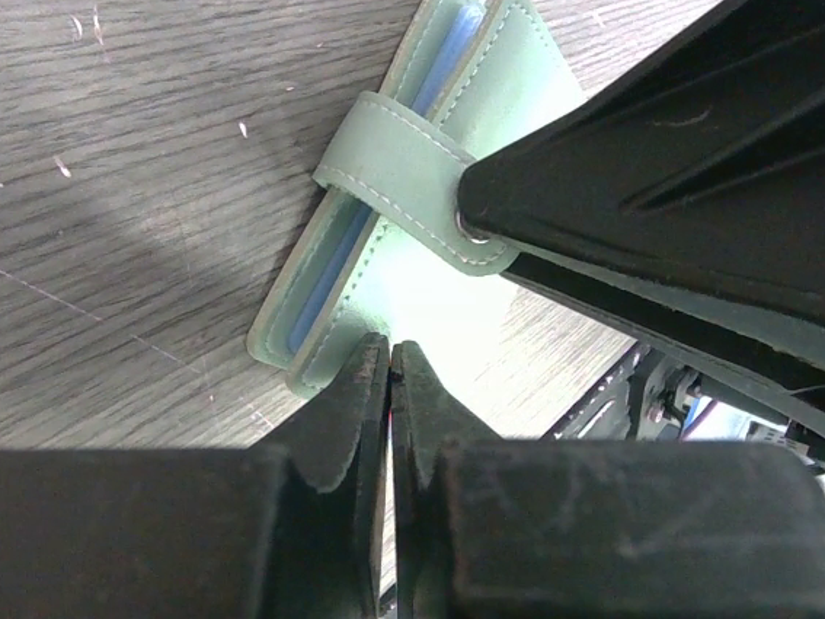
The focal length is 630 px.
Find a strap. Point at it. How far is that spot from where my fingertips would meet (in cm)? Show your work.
Where the fingertips would meet: pixel (386, 349), depth: about 14.9 cm
Strap: pixel (390, 160), depth: about 12.7 cm
Forward = object depth - fingertip depth = 12.7 - 14.9 = -2.2 cm
Right of the fingertips: about 0.1 cm
Down from the fingertips: about -4.1 cm
Distance = sqrt(forward^2 + right^2 + down^2) = sqrt((-2.2)^2 + 0.1^2 + (-4.1)^2) = 4.7 cm
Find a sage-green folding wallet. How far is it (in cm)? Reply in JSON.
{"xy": [421, 290], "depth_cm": 15.2}
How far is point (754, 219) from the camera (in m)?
0.093
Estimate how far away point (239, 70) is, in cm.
11.9
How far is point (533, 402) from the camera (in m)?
0.267
